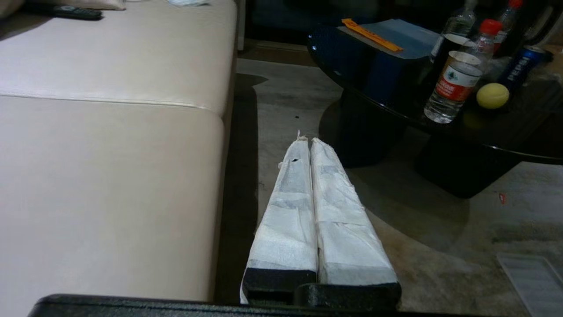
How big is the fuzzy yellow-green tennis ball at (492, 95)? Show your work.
Real size ~ 6.4 cm
Opposite edges: (492, 83), (492, 108)
Apparent size = 108 - 83 = 25 px
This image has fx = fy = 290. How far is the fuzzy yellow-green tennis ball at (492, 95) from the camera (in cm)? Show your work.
Distance from the camera = focal length * real size / apparent size = 290 * 6.4 / 25 = 74.2 cm
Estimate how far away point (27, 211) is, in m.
0.337
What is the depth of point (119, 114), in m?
0.510
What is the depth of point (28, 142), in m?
0.422
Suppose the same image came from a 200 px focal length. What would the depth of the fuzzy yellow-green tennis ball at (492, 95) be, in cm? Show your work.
Distance from the camera = focal length * real size / apparent size = 200 * 6.4 / 25 = 51.2 cm
